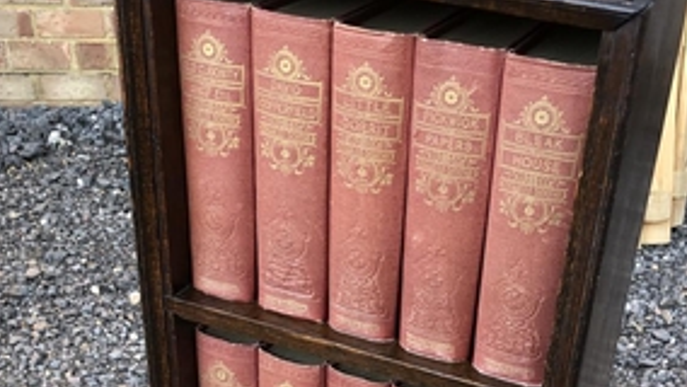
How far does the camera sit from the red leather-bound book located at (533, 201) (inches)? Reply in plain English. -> The camera is separated from the red leather-bound book located at (533, 201) by 33.4 inches.
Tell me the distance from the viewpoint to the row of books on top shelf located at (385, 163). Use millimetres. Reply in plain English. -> The row of books on top shelf located at (385, 163) is at a depth of 878 millimetres.
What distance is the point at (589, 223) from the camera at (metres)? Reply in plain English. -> From the viewpoint of this photo, the point at (589, 223) is 0.830 metres away.
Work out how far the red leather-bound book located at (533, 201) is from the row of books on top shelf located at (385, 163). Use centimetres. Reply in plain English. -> The direct distance between the red leather-bound book located at (533, 201) and the row of books on top shelf located at (385, 163) works out to 8.7 centimetres.
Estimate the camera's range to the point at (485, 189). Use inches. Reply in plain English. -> The point at (485, 189) appears at a camera distance of 34.1 inches.
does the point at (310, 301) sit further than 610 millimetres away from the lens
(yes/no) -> Yes
